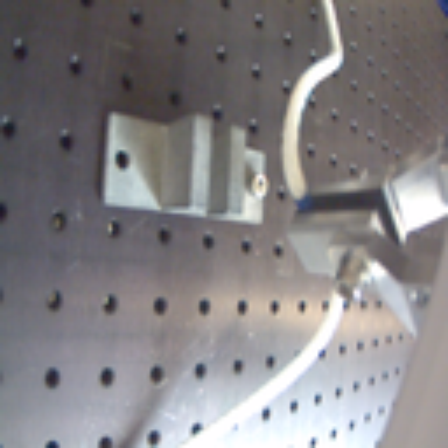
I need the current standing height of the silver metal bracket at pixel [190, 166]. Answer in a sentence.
As it sits, the silver metal bracket at pixel [190, 166] is 2.7 cm tall.

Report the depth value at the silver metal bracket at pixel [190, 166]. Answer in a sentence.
From the look of it, the silver metal bracket at pixel [190, 166] is 14.1 cm from the camera.

